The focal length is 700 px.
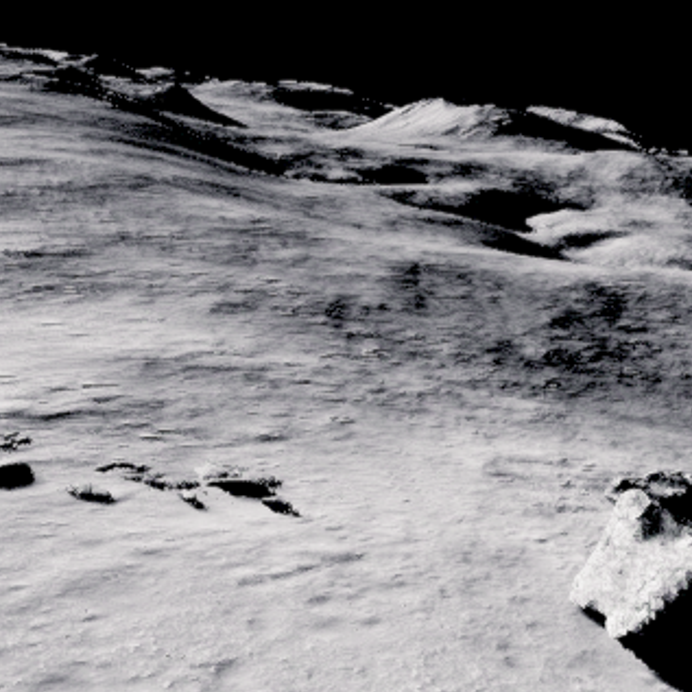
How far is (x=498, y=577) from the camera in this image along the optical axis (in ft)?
46.3

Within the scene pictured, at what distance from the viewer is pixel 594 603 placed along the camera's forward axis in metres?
12.4

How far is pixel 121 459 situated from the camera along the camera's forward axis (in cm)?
1958

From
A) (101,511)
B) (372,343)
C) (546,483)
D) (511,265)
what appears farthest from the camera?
(511,265)

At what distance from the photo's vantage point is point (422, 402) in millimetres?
33491

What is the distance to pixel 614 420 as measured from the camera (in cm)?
3962

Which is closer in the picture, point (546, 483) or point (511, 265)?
point (546, 483)

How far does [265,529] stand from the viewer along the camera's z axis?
1513cm

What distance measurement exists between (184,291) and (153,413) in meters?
24.5

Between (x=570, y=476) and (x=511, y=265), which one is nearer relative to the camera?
(x=570, y=476)

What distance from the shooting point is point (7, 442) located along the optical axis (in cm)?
1909

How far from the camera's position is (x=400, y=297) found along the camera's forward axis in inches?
2175

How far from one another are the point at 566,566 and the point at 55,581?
35.4 ft

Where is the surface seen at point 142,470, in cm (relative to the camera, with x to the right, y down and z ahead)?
(-555, 345, 1863)

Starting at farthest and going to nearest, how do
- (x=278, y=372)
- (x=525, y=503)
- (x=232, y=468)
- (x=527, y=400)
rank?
(x=527, y=400) → (x=278, y=372) → (x=525, y=503) → (x=232, y=468)

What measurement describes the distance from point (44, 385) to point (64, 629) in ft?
58.9

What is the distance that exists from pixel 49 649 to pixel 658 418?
39.3 m

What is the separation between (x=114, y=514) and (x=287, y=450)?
340 inches

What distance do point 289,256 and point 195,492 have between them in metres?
46.0

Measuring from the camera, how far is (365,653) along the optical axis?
10.3 metres

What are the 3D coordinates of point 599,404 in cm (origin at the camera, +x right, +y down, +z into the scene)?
(1486, 365, 4153)

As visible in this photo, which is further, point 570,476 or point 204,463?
point 570,476

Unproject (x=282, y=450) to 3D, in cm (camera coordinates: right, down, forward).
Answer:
(-212, 354, 2284)
